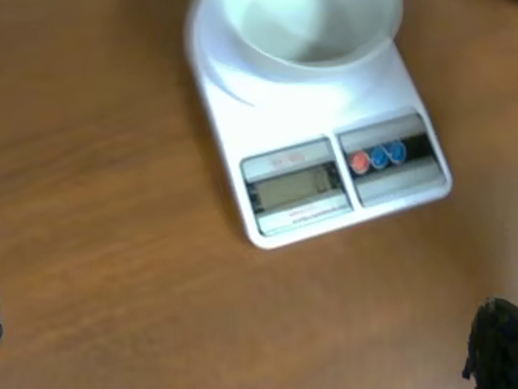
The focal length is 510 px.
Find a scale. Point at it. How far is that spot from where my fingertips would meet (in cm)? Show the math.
Where the fingertips would meet: at (238, 321), depth ≈ 9.5 cm
Scale: at (333, 159), depth ≈ 35.5 cm
Forward = object depth - fingertip depth = 35.5 - 9.5 = 26.0 cm
Right of the fingertips ≈ 6.4 cm
Down from the fingertips ≈ -2.2 cm
Straight-line distance = √(forward² + right² + down²) = √(26.0² + 6.4² + (-2.2)²) = 26.9 cm
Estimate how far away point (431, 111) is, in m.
0.401
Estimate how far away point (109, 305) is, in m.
0.324
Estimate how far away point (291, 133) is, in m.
0.356
